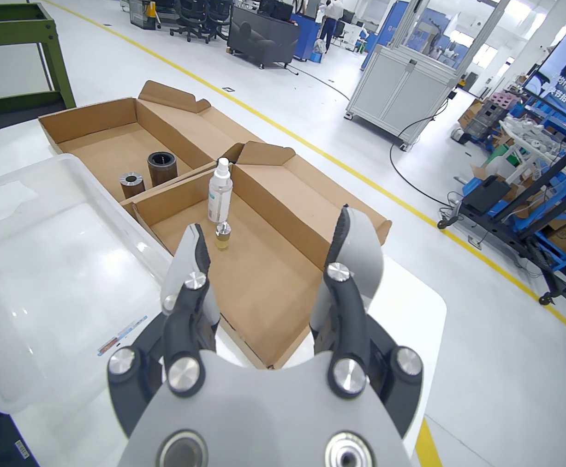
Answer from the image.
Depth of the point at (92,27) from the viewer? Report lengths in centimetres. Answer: 264.2 centimetres
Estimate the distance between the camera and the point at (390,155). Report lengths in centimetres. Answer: 231.1 centimetres
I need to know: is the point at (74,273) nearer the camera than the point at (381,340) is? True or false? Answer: False
